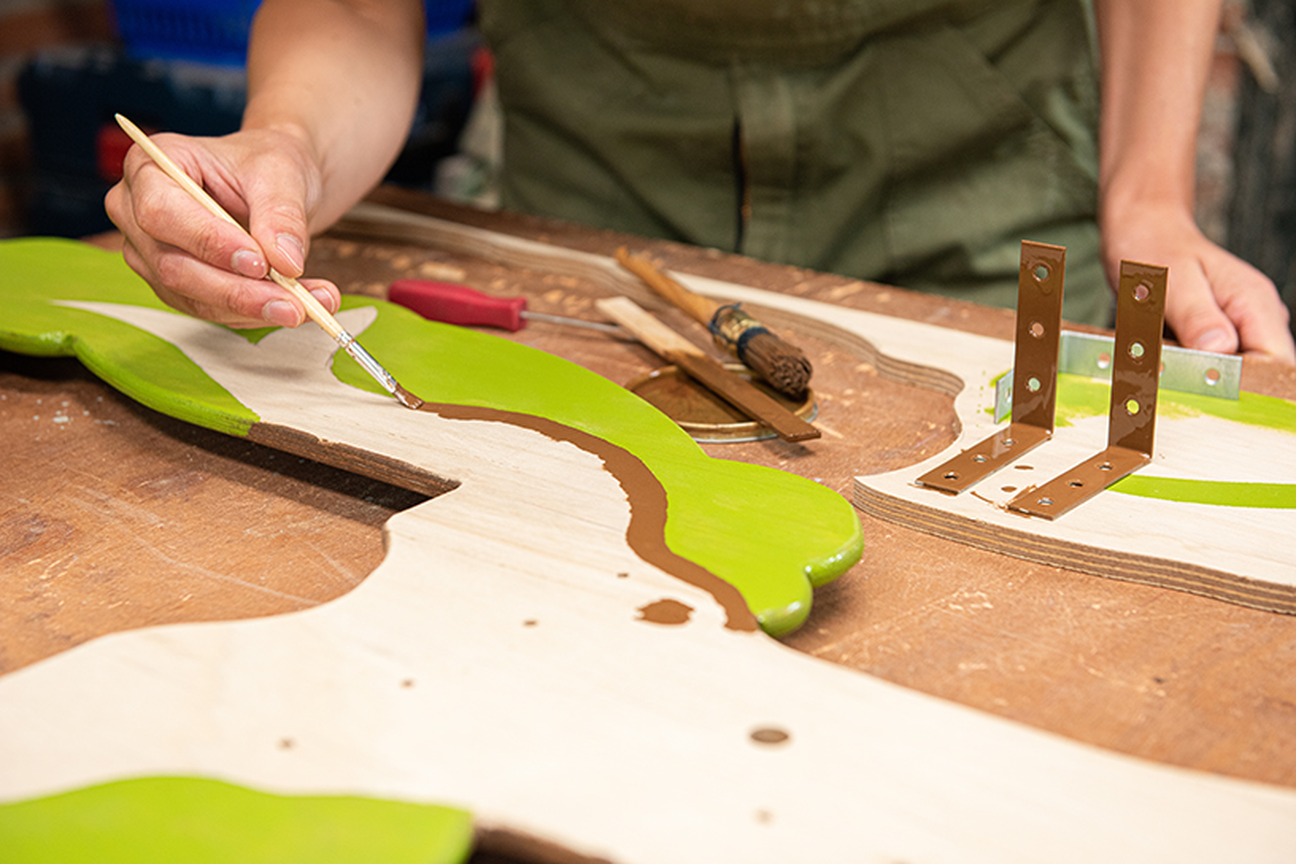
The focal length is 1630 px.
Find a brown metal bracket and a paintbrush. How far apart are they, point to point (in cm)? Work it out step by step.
Brown metal bracket: pixel (1123, 397), depth ≈ 71.7 cm
Paintbrush: pixel (278, 277), depth ≈ 75.7 cm
Difference across the image ≈ 38.5 cm
Depth difference = 75.7 − 71.7 = 4.0 cm
Distance = √(difference across the image² + depth difference²) = √(38.5² + 4.0²) = 38.7 cm
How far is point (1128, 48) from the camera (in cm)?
98.0
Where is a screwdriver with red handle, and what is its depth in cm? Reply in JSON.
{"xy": [477, 308], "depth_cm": 89.3}
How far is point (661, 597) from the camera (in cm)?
60.7
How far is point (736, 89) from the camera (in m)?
1.000
